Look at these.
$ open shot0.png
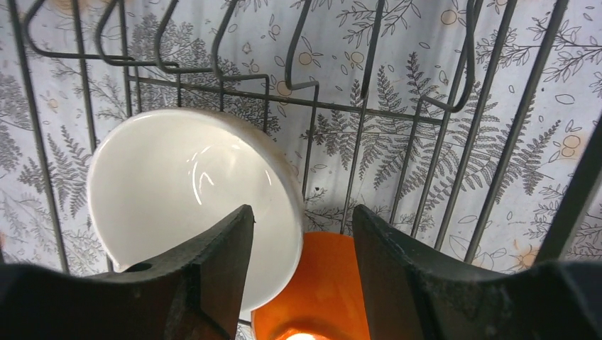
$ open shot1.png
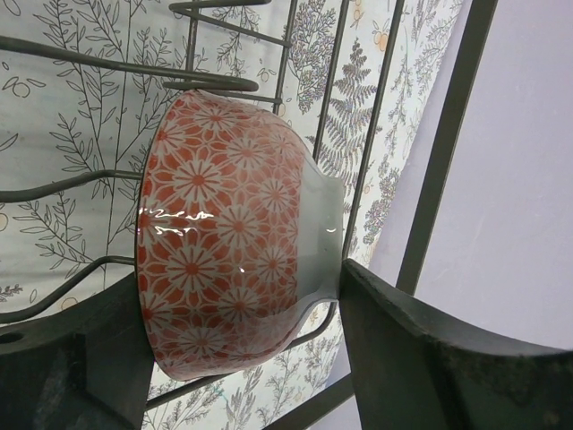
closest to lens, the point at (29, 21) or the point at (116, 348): the point at (116, 348)
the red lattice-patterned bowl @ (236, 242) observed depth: 10.3 cm
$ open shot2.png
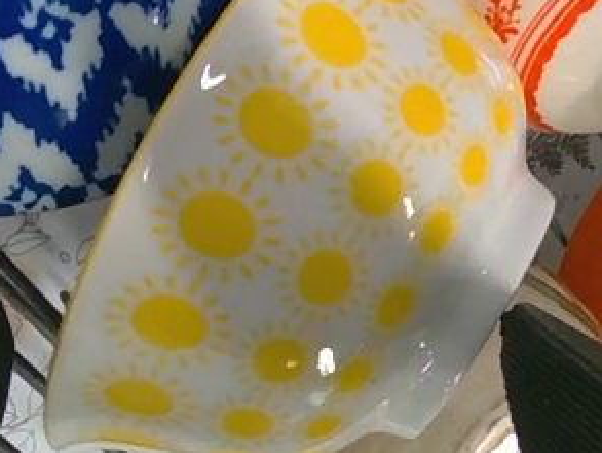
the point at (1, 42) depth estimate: 11.1 cm
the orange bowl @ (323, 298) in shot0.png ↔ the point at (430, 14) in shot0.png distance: 17.7 cm
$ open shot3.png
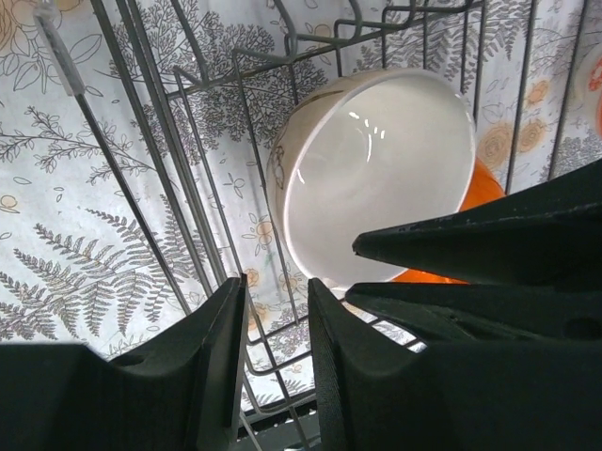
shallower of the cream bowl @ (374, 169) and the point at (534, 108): the cream bowl @ (374, 169)
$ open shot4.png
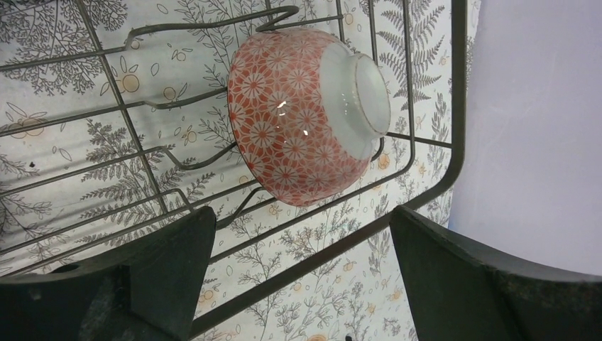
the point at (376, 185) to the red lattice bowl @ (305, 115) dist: 20.4 cm
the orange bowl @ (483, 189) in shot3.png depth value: 27.9 cm
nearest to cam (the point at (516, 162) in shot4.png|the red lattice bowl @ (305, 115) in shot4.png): the red lattice bowl @ (305, 115) in shot4.png
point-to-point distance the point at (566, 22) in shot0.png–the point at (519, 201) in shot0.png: 10.7 cm
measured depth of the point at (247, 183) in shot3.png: 27.0 cm
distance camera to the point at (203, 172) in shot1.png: 10.5 cm
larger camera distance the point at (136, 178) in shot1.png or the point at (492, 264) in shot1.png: the point at (492, 264) in shot1.png
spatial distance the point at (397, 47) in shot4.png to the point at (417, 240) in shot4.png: 25.5 cm
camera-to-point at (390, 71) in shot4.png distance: 31.4 cm
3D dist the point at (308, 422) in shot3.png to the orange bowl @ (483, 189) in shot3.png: 29.9 cm
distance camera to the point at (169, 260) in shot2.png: 12.2 cm
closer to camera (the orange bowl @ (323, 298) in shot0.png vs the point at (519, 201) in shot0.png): the orange bowl @ (323, 298) in shot0.png
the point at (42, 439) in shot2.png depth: 25.2 cm
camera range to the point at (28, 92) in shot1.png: 14.9 cm
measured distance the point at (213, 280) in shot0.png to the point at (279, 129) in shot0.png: 15.0 cm
